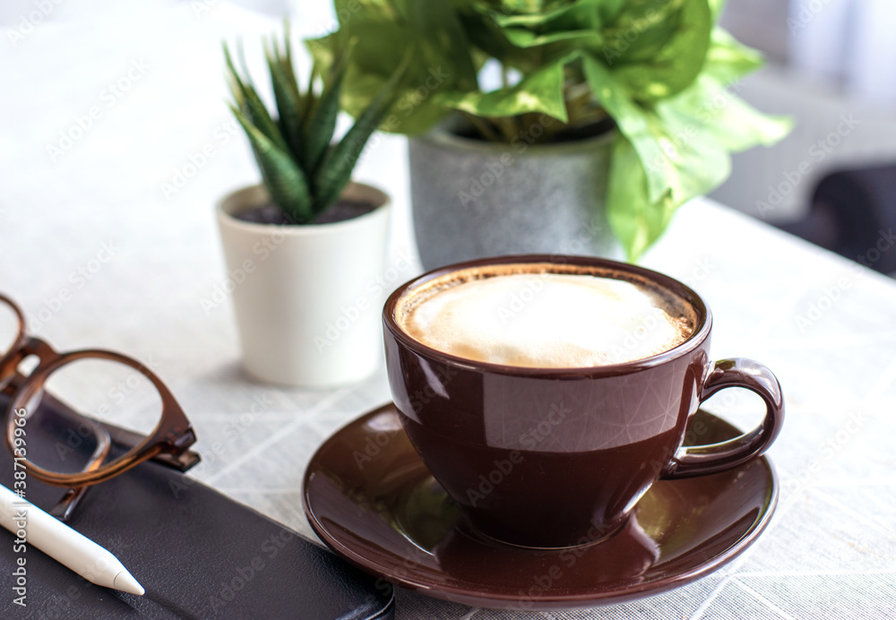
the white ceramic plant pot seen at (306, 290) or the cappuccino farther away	the white ceramic plant pot
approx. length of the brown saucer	14 cm
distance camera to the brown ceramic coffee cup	37 cm
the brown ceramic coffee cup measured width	11 cm
